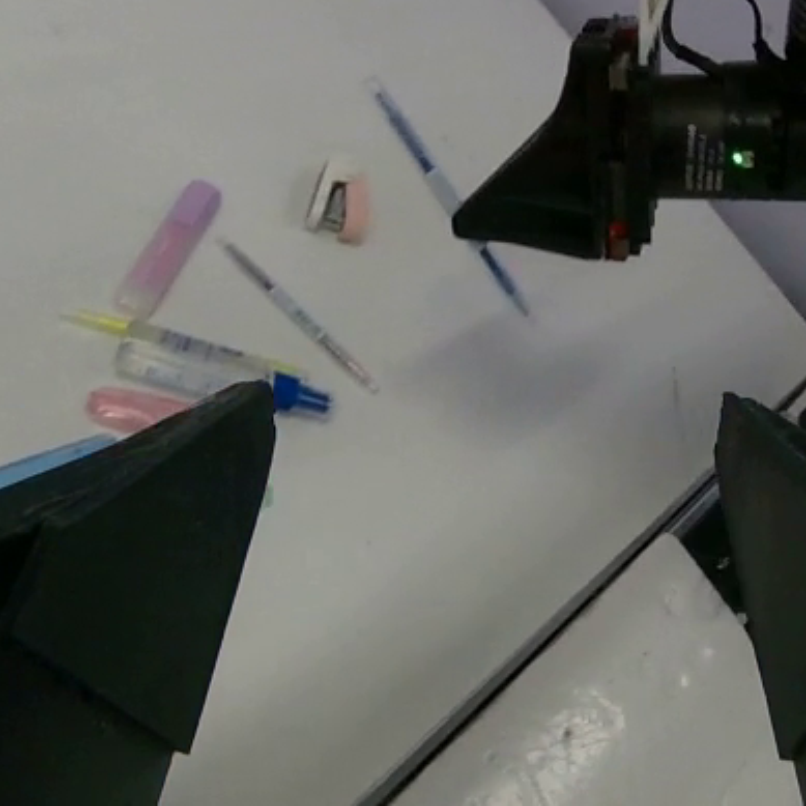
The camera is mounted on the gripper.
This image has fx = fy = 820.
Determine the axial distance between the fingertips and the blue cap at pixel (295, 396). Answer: 20.3 centimeters
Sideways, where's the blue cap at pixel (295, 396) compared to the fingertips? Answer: Left: 13.9 centimeters
